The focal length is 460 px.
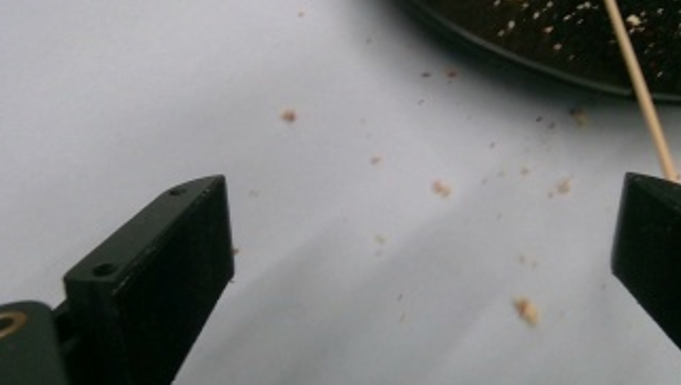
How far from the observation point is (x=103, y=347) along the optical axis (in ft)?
0.213

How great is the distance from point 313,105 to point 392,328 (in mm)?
76

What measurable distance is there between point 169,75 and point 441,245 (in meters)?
0.108

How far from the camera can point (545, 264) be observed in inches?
5.02

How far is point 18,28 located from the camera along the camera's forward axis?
0.563ft

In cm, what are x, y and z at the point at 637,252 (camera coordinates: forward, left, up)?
(8.5, -5.7, -1.2)

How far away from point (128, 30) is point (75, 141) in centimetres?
4.8

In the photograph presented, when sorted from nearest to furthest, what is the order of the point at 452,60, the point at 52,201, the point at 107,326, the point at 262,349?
the point at 107,326
the point at 262,349
the point at 52,201
the point at 452,60

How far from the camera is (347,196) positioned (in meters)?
0.138

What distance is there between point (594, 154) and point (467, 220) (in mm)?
51

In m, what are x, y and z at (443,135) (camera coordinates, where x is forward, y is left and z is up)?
(0.148, -0.034, 0.019)

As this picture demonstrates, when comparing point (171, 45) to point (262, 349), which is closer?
point (262, 349)

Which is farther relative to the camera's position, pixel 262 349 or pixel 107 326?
pixel 262 349

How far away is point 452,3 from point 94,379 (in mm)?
142

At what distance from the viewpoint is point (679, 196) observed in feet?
0.253

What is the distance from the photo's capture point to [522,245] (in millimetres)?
130

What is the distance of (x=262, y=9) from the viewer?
175 millimetres

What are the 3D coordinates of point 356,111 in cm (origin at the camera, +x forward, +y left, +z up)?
(15.3, -0.6, 2.7)

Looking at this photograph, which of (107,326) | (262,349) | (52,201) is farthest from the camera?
(52,201)

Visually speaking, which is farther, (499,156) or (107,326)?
(499,156)

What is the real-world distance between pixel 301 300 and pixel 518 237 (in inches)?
2.52

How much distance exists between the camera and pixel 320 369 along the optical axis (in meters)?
0.117

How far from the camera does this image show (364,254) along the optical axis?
13.0 centimetres
